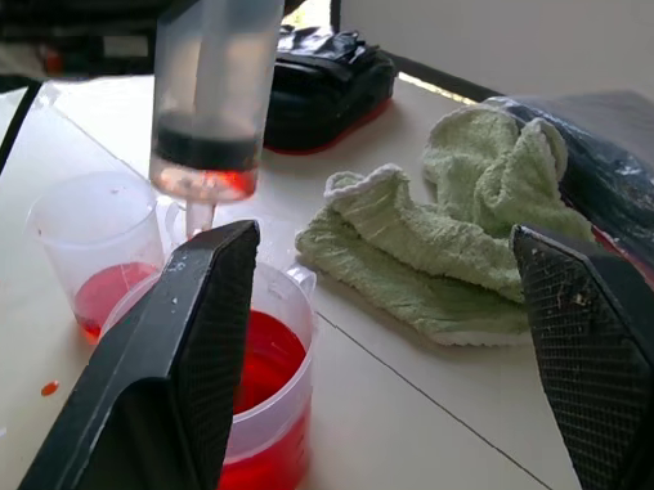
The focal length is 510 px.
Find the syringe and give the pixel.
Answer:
(216, 54)

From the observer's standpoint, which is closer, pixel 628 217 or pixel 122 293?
pixel 122 293

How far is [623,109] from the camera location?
1.602 ft

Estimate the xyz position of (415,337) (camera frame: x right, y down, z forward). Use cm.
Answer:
(6.1, 6.5, 36.5)

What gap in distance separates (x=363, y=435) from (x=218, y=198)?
18.7cm

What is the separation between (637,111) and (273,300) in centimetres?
43.2

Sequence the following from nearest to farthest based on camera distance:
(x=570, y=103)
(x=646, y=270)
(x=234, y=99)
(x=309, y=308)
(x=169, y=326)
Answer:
(x=169, y=326)
(x=234, y=99)
(x=309, y=308)
(x=646, y=270)
(x=570, y=103)

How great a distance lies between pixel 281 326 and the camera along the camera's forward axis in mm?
267

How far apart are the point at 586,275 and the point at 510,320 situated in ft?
0.986

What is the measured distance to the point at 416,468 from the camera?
29.8 centimetres

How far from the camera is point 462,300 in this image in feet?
1.216

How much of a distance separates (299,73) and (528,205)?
0.270 metres

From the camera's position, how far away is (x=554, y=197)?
407 mm

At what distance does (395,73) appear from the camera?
62.7 centimetres

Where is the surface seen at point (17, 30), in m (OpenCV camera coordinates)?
(-0.101, -0.070, 0.163)

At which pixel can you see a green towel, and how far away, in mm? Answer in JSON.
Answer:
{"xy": [439, 234], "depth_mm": 366}

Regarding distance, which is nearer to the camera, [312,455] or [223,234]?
[223,234]

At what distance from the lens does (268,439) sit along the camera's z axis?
0.219 metres

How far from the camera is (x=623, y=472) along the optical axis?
0.067 m
